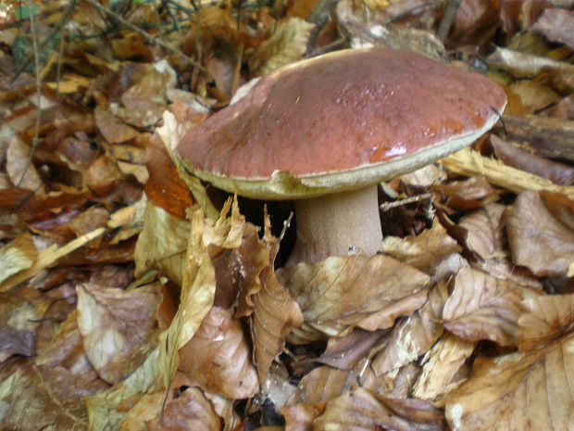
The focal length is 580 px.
Which is closer: the mushroom stem, the pale dried leaf at (x=181, y=321)?
=> I'd say the pale dried leaf.
How much is the width of the dry stick at (x=405, y=201)?
=> Roughly 0.3 centimetres.
Compute the depth of the dry stick at (x=405, y=201) in camera coordinates.
=> The camera is 29.3 centimetres from the dry stick at (x=405, y=201).
